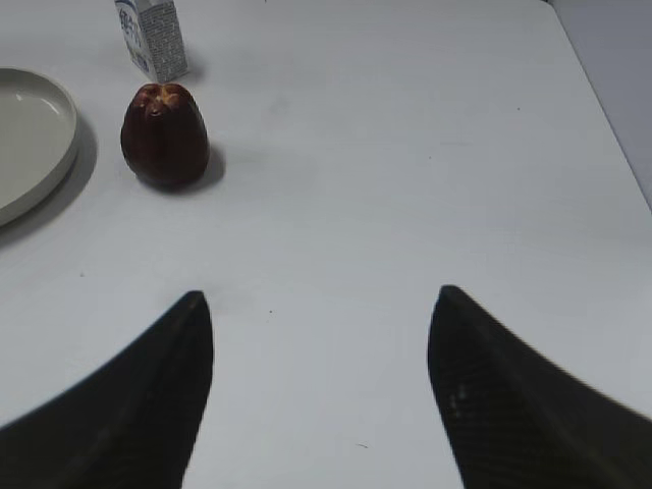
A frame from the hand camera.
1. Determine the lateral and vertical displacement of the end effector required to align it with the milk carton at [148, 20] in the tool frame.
14.7 centimeters to the left, 5.4 centimeters up
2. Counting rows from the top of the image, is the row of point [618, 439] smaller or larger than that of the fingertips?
larger
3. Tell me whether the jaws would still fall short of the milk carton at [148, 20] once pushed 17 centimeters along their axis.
yes
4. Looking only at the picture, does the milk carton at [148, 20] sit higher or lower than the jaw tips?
higher
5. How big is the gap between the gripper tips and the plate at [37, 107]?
42.9 centimeters
